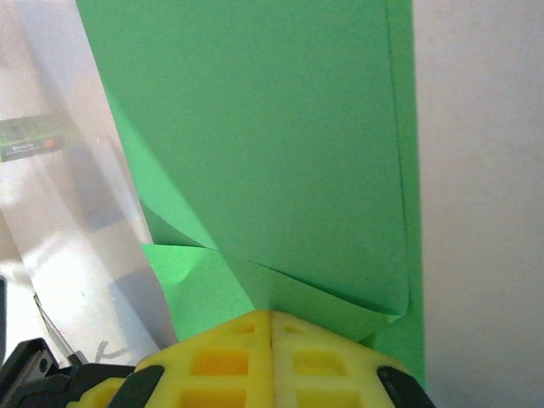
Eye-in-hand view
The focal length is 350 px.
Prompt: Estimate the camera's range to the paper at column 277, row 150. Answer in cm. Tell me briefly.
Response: Depth: 7.5 cm.

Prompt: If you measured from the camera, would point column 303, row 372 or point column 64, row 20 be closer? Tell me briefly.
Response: Closer: point column 303, row 372

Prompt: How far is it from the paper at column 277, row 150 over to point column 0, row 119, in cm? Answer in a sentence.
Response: That's roughly 30.9 cm.

